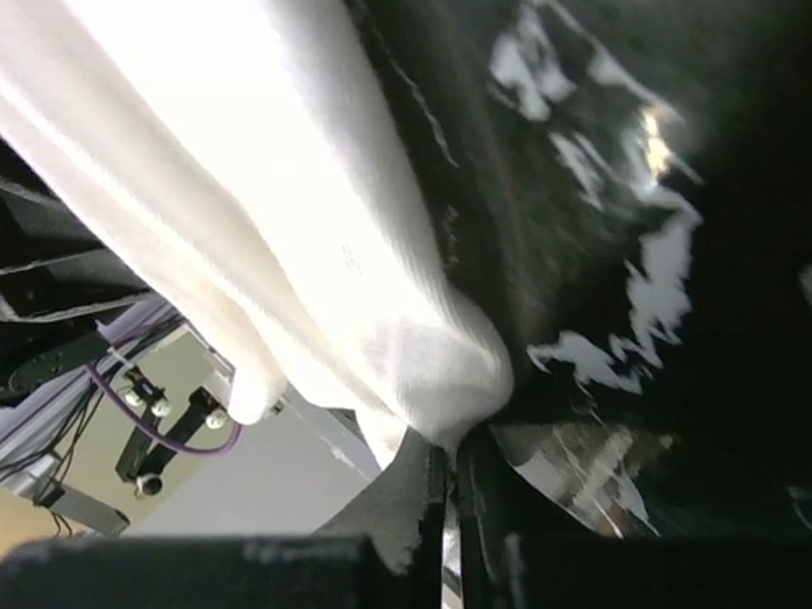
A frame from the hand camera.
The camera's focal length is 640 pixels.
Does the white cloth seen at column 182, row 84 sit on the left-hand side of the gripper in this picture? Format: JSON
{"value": true}
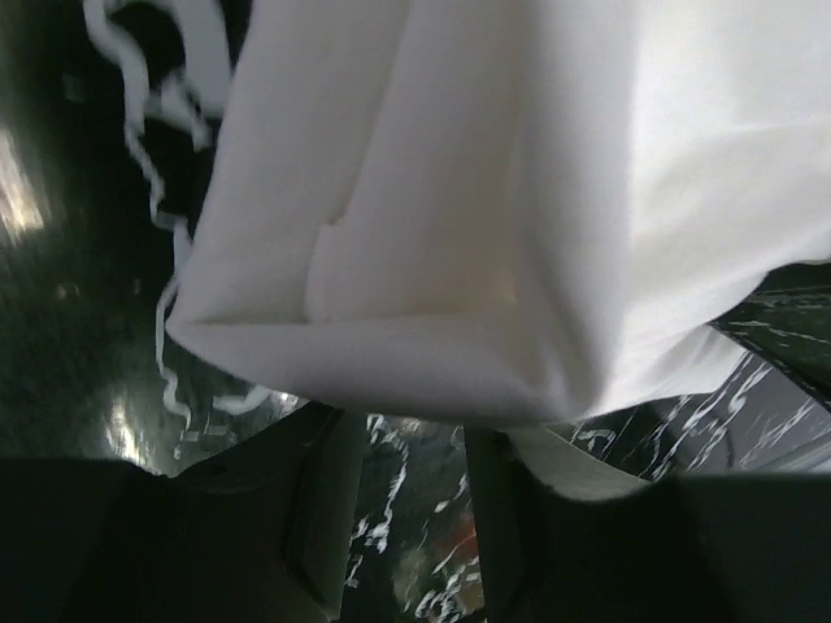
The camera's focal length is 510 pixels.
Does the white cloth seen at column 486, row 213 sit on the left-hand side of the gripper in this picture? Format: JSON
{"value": false}
